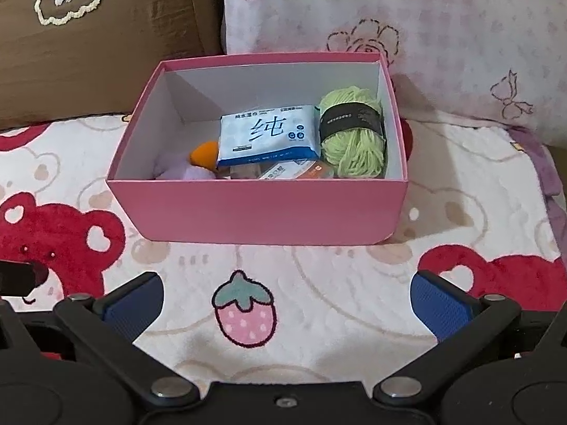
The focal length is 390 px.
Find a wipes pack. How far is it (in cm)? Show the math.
Position in the image: (267, 134)
Opposite edges: (218, 139), (318, 132)
Span in the image = √((318 − 218)² + (139 − 132)²) = 100 px
Actual span ≈ 11.7 cm
Depth = focal length × actual span ÷ span in the image = 390 × 11.7 ÷ 100 = 45.6 cm
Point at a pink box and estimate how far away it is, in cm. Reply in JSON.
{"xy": [260, 209], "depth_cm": 36.6}
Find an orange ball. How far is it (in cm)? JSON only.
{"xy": [205, 154], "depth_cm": 45.8}
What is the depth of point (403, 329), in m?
0.344
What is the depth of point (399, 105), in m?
0.516
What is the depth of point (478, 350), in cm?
6.6
